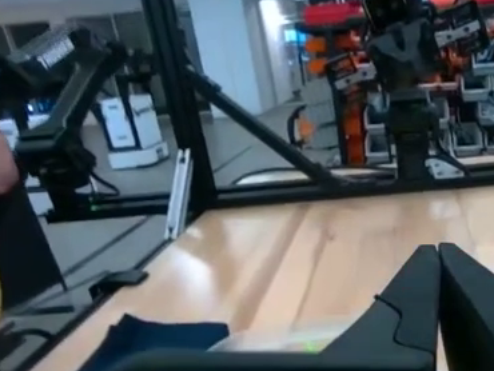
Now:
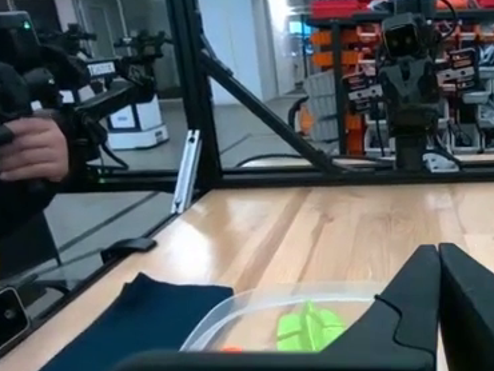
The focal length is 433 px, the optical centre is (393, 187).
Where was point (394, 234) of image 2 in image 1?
[400, 251]
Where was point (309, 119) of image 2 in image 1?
[308, 127]
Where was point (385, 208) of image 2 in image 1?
[389, 222]
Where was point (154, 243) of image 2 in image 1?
[145, 275]
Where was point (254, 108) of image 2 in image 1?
[243, 122]
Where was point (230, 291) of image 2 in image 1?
[224, 328]
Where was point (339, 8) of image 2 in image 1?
[332, 13]
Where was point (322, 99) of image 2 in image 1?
[320, 106]
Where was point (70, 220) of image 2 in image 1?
[70, 245]
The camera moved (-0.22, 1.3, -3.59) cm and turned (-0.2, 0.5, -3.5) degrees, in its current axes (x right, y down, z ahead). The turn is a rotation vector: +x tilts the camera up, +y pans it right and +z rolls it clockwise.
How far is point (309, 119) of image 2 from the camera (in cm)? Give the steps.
In image 1: (308, 127)
Lens distortion: small
With the camera's turn undone = (308, 127) rotated by (0.2, -0.5, 3.5) degrees = (308, 120)
Parallax in x = 308 - 309 = -1 px, too small to triangulate
Estimated depth ≈ 313.6 cm
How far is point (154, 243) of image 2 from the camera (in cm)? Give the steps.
In image 1: (145, 275)
Lens distortion: small
With the camera's turn undone = (145, 275) rotated by (0.2, -0.5, 3.5) degrees = (135, 258)
Parallax in x = 135 - 154 = -19 px
Pixels from centre = 135 - 393 = -258 px
Depth = (focal length × move right - pixels from centre × move ahead) / parallax = (433 × (-0.22) - (-258) × (-3.59)) / (-19) = (-95.26 - 926.22) / (-19) = -1021.48 / (-19) = 53.8 cm
